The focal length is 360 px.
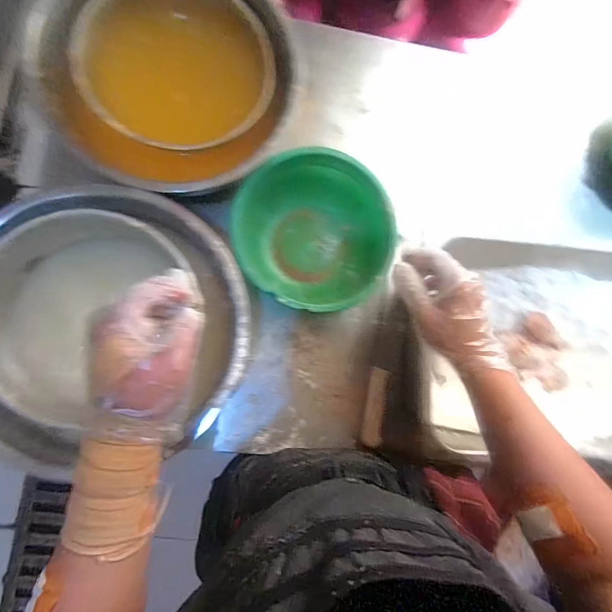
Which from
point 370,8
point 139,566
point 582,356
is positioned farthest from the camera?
point 370,8

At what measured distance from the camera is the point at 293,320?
0.617 m

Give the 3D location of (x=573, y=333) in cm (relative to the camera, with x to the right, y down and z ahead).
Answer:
(51.5, 5.4, 69.5)

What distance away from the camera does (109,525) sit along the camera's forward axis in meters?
0.295

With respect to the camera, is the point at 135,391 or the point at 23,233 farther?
the point at 23,233

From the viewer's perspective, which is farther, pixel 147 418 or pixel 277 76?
pixel 277 76

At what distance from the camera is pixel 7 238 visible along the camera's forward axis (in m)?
0.465

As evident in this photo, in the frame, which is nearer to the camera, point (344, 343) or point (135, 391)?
point (135, 391)

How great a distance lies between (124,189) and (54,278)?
0.189m

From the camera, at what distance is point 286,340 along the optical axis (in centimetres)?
61.7

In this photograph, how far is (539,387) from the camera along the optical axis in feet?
2.100

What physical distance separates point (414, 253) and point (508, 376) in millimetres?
172

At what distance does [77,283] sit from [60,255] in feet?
0.157

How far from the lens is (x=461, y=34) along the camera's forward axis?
134.5 cm

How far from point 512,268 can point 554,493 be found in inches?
16.42

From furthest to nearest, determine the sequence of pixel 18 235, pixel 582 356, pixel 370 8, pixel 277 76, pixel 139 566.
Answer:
pixel 370 8 → pixel 582 356 → pixel 277 76 → pixel 18 235 → pixel 139 566

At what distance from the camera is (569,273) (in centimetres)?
65.2

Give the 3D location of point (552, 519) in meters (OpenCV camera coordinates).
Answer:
(0.224, 0.195, 0.322)

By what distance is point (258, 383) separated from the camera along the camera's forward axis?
60.4 centimetres

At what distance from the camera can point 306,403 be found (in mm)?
617

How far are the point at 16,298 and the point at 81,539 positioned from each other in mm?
356

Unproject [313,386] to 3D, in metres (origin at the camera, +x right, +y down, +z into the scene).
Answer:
(0.013, 0.142, 0.623)

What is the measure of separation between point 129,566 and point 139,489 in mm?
89
